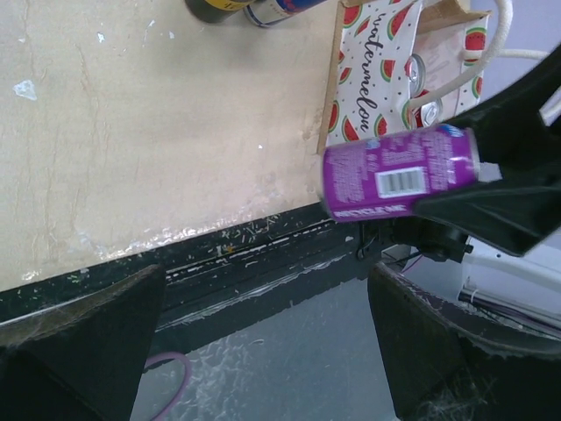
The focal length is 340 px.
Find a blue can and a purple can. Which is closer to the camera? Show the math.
Blue can: at (266, 13), depth ≈ 38.8 cm
Purple can: at (374, 179), depth ≈ 24.6 cm
Compare the depths: 24.6 < 38.8
Closer: purple can
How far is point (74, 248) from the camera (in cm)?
35.1
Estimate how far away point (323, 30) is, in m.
0.484
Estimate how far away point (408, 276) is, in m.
0.705
